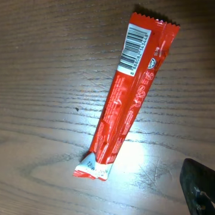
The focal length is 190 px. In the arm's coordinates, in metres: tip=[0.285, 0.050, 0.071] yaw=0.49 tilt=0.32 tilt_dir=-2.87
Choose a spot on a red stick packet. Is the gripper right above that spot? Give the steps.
Red stick packet: at (129, 102)
Spot straight below the gripper: (107, 119)
Offset right in the picture: about 0.016 m
Offset up in the picture: about 0.017 m
Picture right, in the arm's axes = (cos(yaw), sin(yaw)) = (cos(0.49), sin(0.49)) = (0.882, 0.471)
Picture up, in the arm's axes = (-sin(yaw), cos(yaw)) = (-0.471, 0.882)
Move = offset right * picture right + offset up * picture up = 0.016 * (0.882, 0.471) + 0.017 * (-0.471, 0.882) = (0.006, 0.023) m
New position = tip + move = (0.285, 0.050) + (0.006, 0.023) = (0.291, 0.073) m
Length of the move = sqrt(0.006^2 + 0.023^2) = 0.024 m
Lined up (within 0.02 m)? 0.024 >= 0.02, so no
